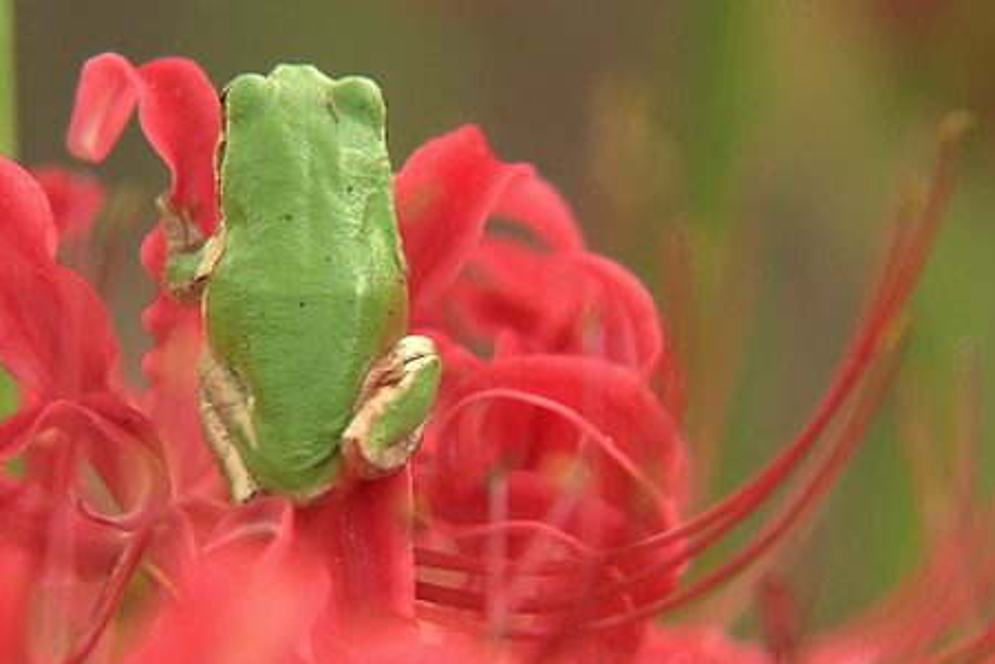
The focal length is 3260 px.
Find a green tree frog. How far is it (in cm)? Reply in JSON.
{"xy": [303, 292], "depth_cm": 24.6}
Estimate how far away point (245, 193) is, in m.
0.248
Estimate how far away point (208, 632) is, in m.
0.205
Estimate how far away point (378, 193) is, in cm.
25.2
